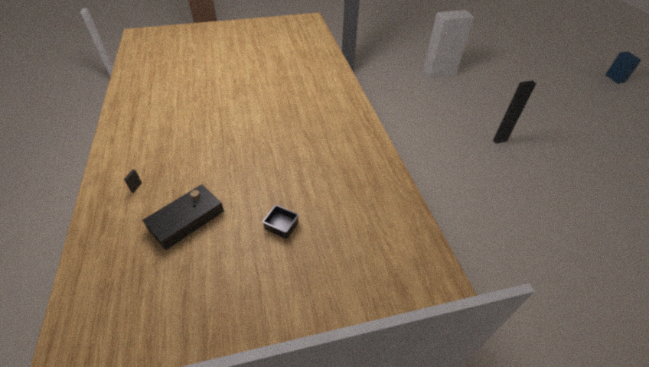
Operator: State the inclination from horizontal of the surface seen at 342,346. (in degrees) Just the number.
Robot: 90
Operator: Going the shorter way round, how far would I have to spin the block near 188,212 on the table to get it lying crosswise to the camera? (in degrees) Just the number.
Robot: 46
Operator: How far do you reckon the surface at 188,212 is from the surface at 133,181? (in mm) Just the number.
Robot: 254
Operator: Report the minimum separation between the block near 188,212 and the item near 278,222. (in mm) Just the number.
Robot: 148
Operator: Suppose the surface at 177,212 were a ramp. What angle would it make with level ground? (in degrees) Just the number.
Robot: 0
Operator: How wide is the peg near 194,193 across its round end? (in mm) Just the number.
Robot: 26
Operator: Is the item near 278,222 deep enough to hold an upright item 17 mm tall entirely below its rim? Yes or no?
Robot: yes
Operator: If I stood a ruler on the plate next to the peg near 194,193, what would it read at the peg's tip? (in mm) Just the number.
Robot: 19
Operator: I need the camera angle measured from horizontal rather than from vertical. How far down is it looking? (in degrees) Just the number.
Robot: 47
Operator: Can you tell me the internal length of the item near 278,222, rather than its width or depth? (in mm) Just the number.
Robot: 78
